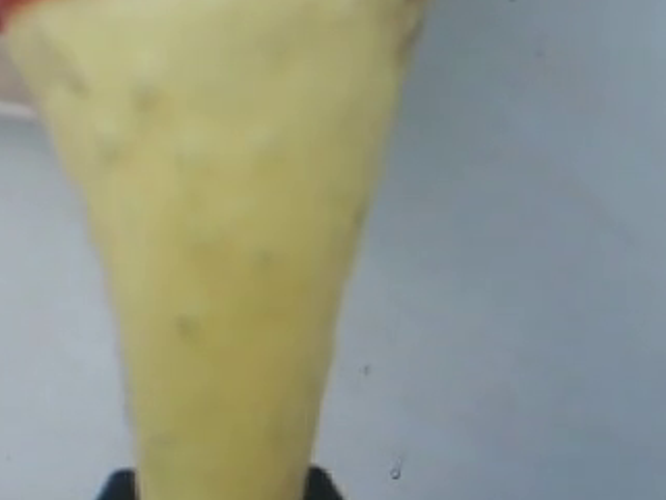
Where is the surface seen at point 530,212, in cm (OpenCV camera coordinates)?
(6.6, -1.2, 35.5)

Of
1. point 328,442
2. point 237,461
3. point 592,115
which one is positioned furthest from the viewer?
point 592,115

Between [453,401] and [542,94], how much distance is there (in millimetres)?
106

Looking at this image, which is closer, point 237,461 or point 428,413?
point 237,461

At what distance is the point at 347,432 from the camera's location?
12.73 inches

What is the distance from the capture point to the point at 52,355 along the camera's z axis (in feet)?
0.882

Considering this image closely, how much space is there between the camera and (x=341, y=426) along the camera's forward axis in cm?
32.2

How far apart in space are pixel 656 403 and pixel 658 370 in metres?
0.013

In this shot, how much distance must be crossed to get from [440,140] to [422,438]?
0.097 m

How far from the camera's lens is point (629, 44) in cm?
37.2

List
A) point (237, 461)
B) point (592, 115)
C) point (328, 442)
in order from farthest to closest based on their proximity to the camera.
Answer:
point (592, 115)
point (328, 442)
point (237, 461)

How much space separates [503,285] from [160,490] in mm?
270

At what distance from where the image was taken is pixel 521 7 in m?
0.344

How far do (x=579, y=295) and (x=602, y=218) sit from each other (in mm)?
28

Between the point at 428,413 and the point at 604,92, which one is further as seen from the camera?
the point at 604,92

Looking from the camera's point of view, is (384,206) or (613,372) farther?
(613,372)

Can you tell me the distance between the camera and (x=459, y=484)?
350 millimetres

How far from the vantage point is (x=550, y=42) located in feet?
1.157

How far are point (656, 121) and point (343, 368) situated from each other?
151mm

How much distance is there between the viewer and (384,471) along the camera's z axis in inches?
13.10

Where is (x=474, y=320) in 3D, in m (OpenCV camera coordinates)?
(0.046, 0.023, 0.347)

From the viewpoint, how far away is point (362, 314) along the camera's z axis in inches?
12.68

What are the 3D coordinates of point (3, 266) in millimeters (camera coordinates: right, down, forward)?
(-86, 4, 259)
